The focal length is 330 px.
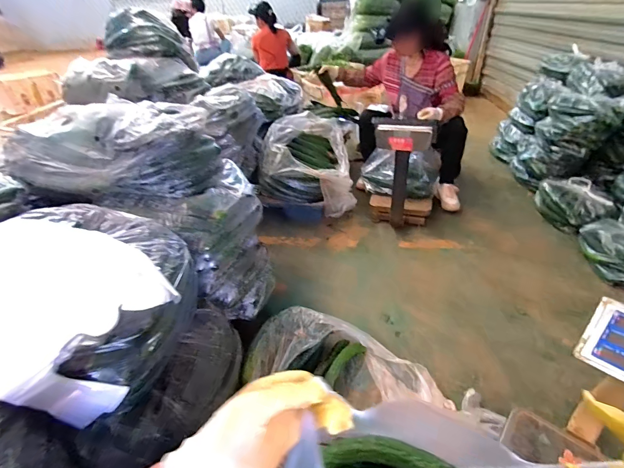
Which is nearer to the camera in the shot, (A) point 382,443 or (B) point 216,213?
(A) point 382,443

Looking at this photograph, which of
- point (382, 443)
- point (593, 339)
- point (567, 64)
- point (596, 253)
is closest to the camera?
point (382, 443)

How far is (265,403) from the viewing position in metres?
0.271

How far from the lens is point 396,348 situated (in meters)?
1.102

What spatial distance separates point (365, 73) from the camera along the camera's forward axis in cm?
201.9

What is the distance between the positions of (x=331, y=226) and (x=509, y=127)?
1427 millimetres

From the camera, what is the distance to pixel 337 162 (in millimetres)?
1758

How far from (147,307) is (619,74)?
262.8 centimetres

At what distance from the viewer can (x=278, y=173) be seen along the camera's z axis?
1512 millimetres

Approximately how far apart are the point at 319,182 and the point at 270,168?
23.8 centimetres

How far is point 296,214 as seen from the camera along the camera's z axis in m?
1.602

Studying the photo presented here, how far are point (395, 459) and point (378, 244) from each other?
1095mm

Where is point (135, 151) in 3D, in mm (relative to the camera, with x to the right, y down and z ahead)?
(-437, -205, 811)

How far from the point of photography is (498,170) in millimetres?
2153

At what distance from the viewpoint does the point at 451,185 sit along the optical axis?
5.738ft

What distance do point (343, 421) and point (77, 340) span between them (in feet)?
1.554

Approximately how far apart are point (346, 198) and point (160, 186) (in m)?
0.976

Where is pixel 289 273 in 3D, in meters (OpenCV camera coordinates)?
(-0.095, 0.166, 1.373)

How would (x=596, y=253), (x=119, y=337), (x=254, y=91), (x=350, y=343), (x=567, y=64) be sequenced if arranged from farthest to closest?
(x=567, y=64), (x=254, y=91), (x=596, y=253), (x=350, y=343), (x=119, y=337)

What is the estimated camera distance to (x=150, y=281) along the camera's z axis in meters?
0.612

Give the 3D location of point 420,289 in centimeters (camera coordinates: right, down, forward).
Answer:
(42.7, 21.9, 128.6)

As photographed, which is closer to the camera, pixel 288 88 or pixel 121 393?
pixel 121 393
